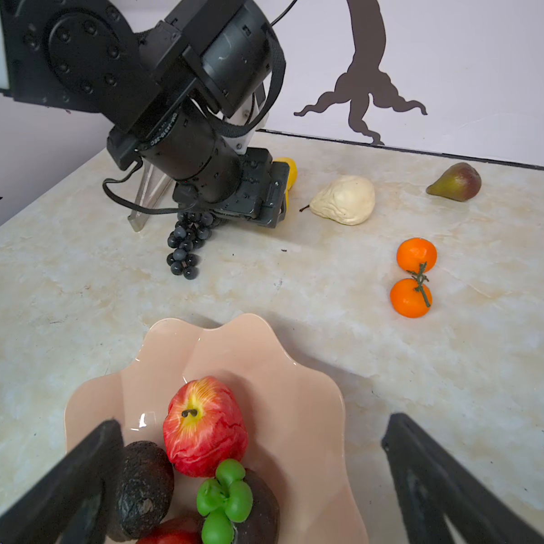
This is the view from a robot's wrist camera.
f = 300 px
> For a two-finger grasp, how wide is the red apple located at x=203, y=425? Answer in a sentence.
The physical width of the red apple located at x=203, y=425 comes out to 6.3 centimetres.
> How far back from the lens is the dark bumpy avocado located at x=146, y=478? Answer in a sentence.
The camera depth at the dark bumpy avocado located at x=146, y=478 is 21.2 centimetres.
> Please tell me whether the red apple located at x=203, y=425 or the fruit bowl located at x=288, y=397 is farther from the camera. Answer in a sentence.
Of the two, the red apple located at x=203, y=425 and the fruit bowl located at x=288, y=397, the farther is the fruit bowl.
